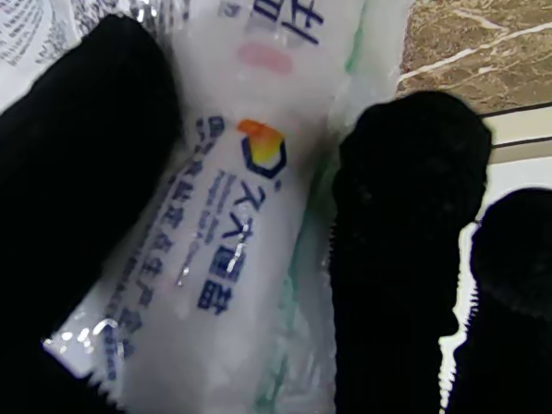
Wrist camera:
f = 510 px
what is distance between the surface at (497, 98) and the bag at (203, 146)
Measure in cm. 40.3 cm.
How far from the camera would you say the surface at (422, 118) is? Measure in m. 0.078 m.
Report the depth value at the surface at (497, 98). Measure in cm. 42.5 cm.
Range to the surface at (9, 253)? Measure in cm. 5.8 cm.
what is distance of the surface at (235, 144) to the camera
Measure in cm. 7.5 cm.
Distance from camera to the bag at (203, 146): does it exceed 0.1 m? No.
